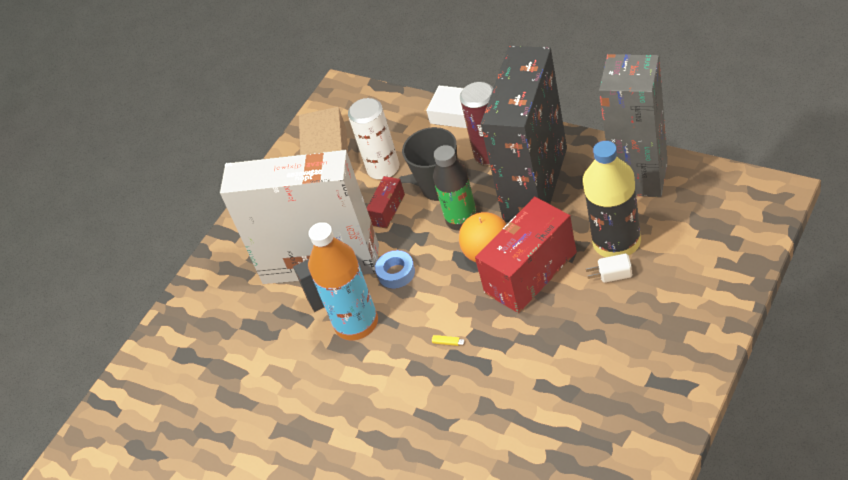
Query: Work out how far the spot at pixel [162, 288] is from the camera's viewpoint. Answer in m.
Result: 2.89 metres
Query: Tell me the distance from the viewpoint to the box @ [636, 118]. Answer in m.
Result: 1.79 metres
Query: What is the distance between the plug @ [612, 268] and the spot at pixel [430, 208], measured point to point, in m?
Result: 0.32 metres
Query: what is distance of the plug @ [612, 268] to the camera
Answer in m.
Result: 1.80 metres
